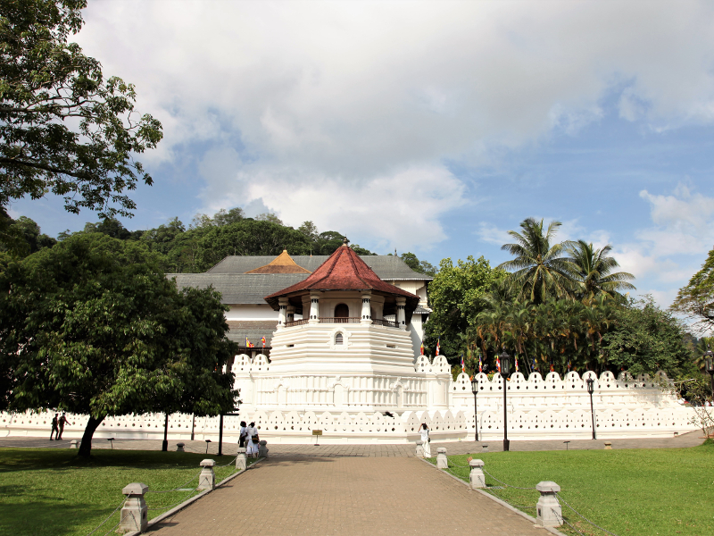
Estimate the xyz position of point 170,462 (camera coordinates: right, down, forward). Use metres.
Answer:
(-4.88, 5.07, 14.53)

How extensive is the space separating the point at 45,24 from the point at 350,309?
18.8 m

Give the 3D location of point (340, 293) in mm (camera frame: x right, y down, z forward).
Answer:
(-852, 1327, 28735)

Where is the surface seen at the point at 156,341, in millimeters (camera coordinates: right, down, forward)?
(-5287, 1946, 14706)

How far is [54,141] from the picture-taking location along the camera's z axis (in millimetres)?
13960

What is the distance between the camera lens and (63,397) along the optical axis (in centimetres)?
1370

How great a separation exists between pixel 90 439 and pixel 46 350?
3.01 m

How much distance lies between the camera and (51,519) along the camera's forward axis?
773 cm

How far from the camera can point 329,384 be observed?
82.9ft

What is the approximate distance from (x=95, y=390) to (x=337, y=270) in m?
17.1

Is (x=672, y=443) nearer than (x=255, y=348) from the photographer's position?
Yes

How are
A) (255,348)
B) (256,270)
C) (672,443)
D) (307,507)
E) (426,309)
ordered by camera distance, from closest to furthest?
1. (307,507)
2. (672,443)
3. (255,348)
4. (426,309)
5. (256,270)

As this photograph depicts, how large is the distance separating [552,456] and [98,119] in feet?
49.8

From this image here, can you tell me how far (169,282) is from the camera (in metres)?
16.5

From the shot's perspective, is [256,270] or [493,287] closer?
[493,287]

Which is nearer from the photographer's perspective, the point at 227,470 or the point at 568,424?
the point at 227,470

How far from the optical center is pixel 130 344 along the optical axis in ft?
45.7

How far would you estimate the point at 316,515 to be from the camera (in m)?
8.28

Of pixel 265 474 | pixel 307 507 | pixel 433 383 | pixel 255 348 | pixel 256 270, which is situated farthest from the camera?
pixel 256 270

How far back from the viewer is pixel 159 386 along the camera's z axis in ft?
43.5

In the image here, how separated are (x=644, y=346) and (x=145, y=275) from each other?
22572 millimetres

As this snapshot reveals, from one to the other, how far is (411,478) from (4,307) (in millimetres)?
10845

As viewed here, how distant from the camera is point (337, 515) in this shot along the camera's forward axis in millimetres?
8283
